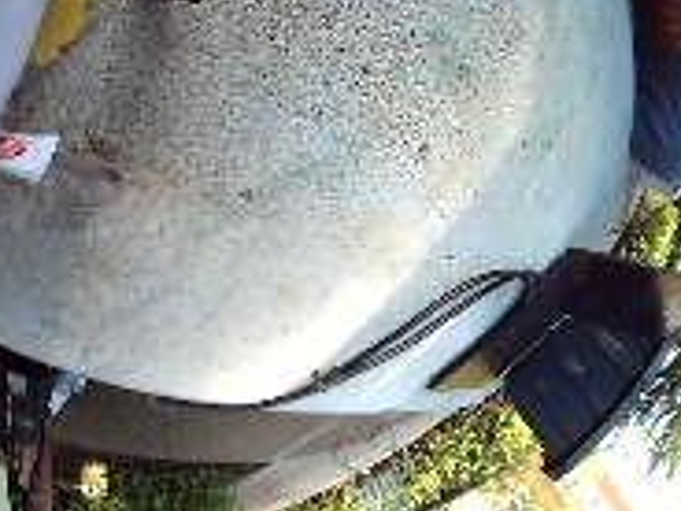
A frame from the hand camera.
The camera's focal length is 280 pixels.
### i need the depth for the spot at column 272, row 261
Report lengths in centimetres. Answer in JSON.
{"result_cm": 11.7}

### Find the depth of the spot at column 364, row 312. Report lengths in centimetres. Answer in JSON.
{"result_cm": 17.1}

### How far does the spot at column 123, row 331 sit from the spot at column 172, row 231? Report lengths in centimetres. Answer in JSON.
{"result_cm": 6.3}

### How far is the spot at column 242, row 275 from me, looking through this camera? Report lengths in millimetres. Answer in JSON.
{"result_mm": 115}

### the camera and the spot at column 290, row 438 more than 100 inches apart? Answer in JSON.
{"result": false}

